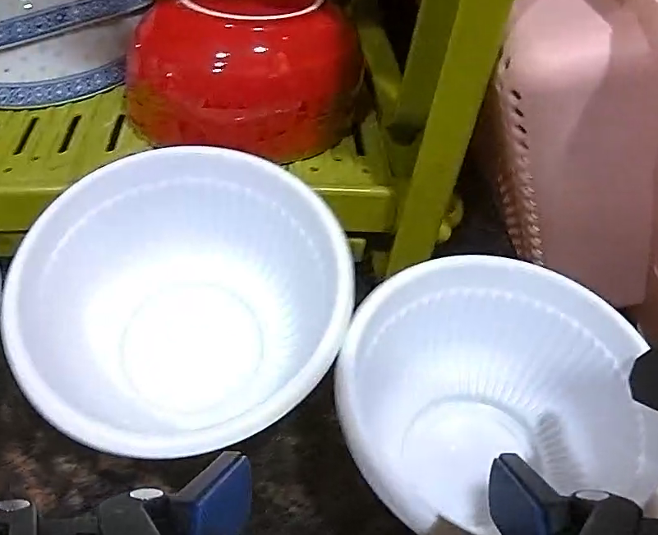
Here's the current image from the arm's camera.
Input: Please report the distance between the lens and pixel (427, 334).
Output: roughly 21.9 cm
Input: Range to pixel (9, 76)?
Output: roughly 28.5 cm
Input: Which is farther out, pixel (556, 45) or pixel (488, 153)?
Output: pixel (488, 153)
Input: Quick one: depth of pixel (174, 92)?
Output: roughly 26.0 cm
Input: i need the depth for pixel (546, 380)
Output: roughly 21.7 cm
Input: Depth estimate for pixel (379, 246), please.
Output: roughly 30.6 cm
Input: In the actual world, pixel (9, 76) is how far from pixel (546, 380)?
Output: roughly 30.0 cm
